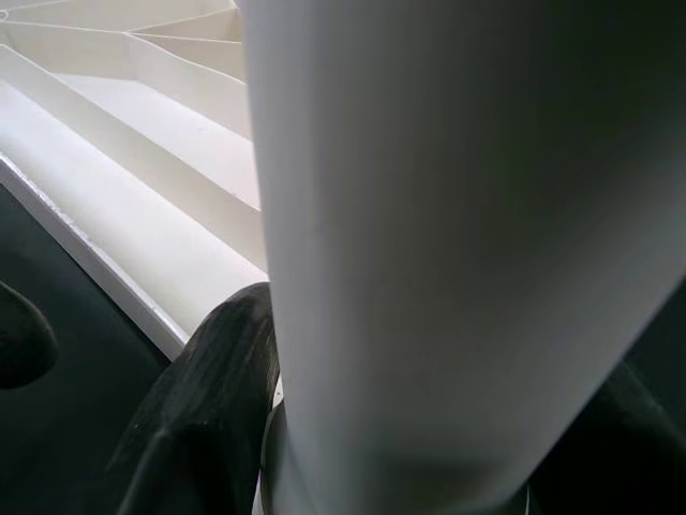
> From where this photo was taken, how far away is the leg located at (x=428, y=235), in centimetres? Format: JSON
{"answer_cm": 4.9}
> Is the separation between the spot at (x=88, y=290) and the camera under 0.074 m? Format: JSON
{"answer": false}
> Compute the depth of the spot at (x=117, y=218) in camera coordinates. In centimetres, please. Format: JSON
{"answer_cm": 17.3}
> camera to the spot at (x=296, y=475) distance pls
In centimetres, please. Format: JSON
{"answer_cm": 6.5}
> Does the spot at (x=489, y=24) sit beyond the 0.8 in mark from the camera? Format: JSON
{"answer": true}
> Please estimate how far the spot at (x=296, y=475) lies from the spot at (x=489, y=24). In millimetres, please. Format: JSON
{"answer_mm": 63}
